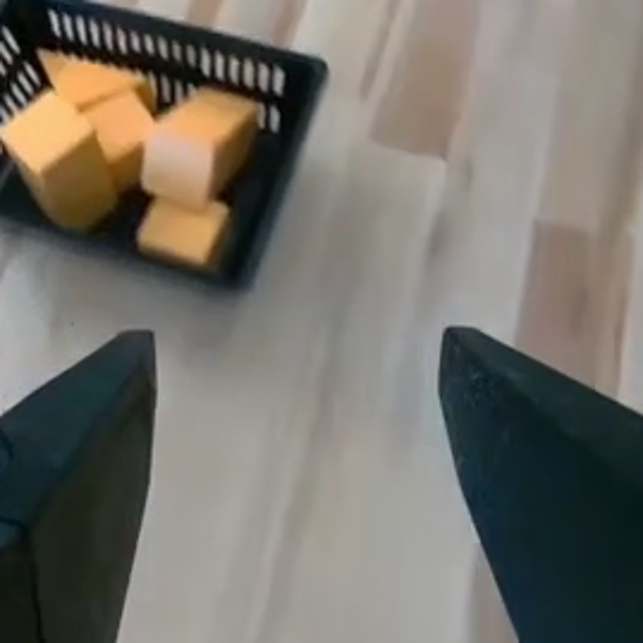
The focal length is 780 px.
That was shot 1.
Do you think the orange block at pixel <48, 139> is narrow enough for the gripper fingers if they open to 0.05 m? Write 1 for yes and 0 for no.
1
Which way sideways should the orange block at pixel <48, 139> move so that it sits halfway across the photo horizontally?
right
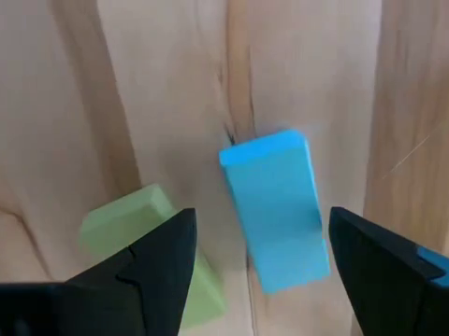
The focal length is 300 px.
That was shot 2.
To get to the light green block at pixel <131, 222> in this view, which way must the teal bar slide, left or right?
left
